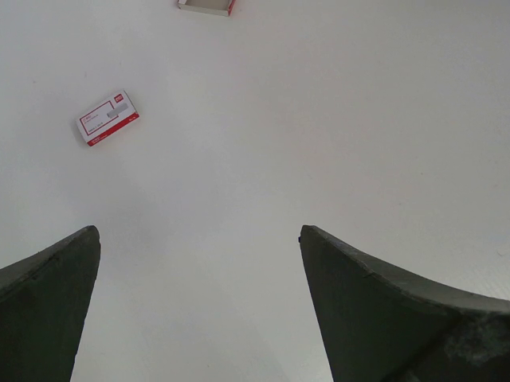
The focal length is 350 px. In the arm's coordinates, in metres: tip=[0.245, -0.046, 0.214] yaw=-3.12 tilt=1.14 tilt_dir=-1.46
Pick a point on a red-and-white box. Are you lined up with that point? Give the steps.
Red-and-white box: at (107, 118)
Going straight down, the gripper lands at: (240, 260)
Gap right in the image ≈ -0.147 m
Gap up in the image ≈ 0.162 m
Image right, in the arm's axes = (cos(yaw), sin(yaw)) = (cos(-3.12), sin(-3.12)) = (-1.000, -0.022)
Image up, in the arm's axes = (-sin(yaw), cos(yaw)) = (0.022, -1.000)
Move = gap right · image right + gap up · image up = -0.147 · (-1.000, -0.022) + 0.162 · (0.022, -1.000) = (0.151, -0.159) m
Goal = tip + move = (0.245, -0.046) + (0.151, -0.159) = (0.396, -0.205) m
Length of the move = √(0.151² + (-0.159)²) = 0.219 m
Lined up (within 0.02 m)? 0.219 ≥ 0.02, so no
